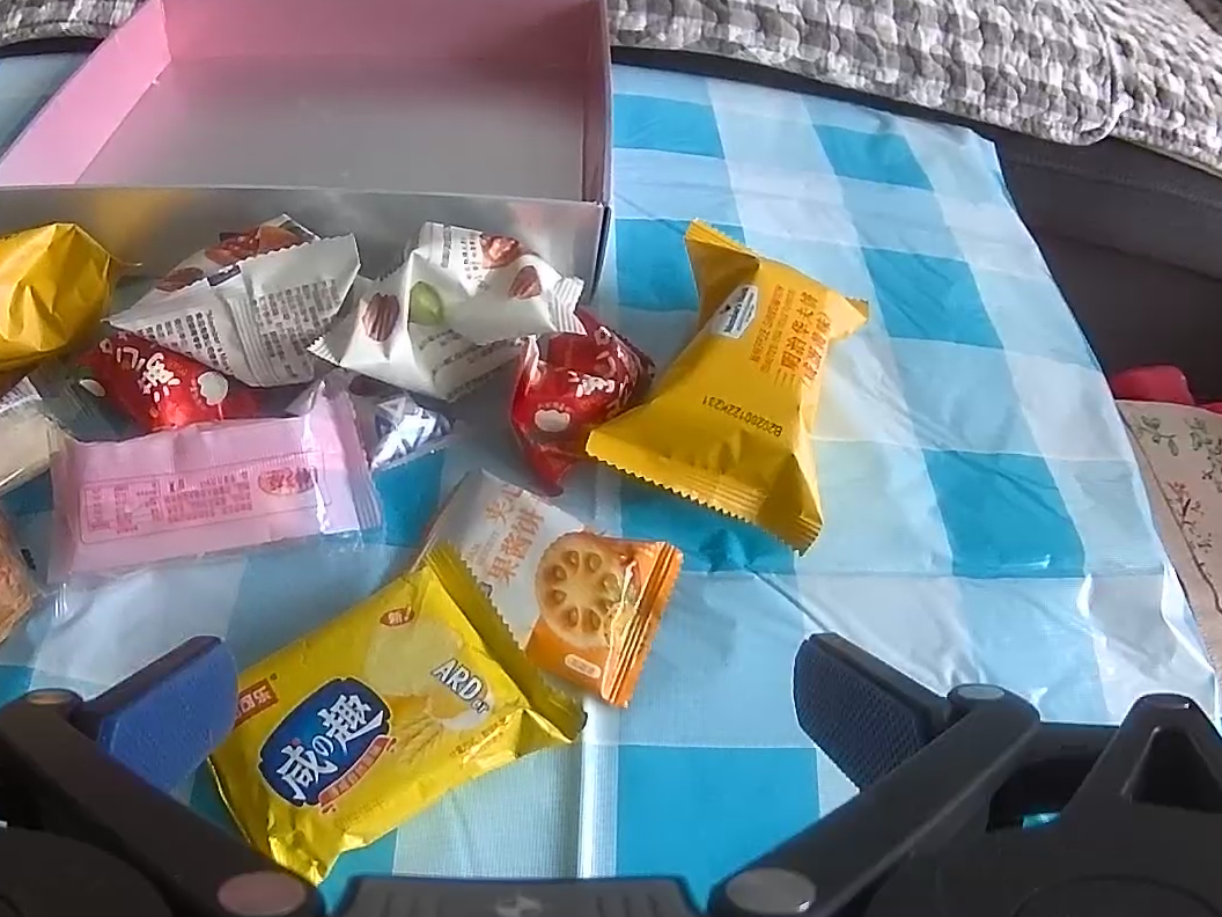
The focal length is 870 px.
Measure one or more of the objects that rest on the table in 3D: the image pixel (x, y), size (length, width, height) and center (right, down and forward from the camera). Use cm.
pink snack package: [200, 489]; [9.6, 3.4, 3.6]; [-11.4, 1.4, 22.5] cm

